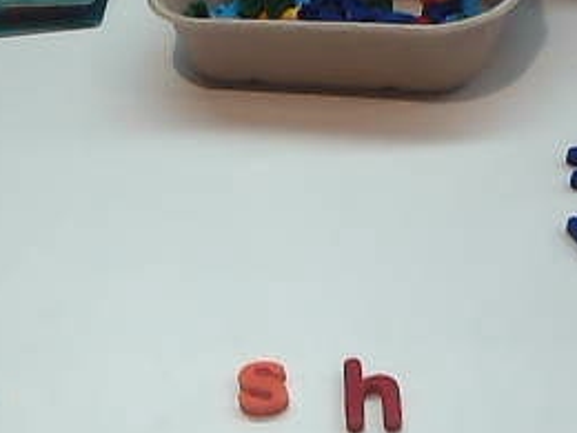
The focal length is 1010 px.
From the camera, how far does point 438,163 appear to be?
0.485m

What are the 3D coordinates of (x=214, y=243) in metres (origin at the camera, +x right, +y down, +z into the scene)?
(-0.034, 0.012, 0.463)

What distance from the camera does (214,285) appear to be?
444 millimetres

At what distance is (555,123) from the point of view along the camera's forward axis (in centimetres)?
49.7

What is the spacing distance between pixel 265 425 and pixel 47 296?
5.00 inches

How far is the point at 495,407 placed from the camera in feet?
1.258

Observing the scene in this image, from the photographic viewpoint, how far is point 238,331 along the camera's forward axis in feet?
1.387

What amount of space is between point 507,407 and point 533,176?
128mm

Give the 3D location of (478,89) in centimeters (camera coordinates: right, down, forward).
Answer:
(9.1, -6.1, 52.2)

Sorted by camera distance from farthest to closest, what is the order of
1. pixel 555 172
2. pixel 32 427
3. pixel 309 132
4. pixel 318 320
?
pixel 309 132
pixel 555 172
pixel 318 320
pixel 32 427

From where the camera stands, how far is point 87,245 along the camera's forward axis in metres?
0.471

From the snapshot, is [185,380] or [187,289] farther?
[187,289]

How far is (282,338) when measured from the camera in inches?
16.44

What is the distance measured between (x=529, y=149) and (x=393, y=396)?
155mm

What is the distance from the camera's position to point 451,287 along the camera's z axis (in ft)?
1.408

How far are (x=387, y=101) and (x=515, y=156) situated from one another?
0.241 ft

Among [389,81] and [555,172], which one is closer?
[555,172]

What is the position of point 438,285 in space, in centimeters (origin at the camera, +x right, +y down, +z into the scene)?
(6.1, 2.9, 43.1)

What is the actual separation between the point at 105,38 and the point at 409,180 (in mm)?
222

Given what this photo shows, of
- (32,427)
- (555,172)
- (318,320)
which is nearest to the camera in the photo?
(32,427)

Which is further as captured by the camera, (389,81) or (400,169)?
(389,81)

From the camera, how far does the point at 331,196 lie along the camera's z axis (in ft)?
1.565

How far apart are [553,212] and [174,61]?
0.229 m
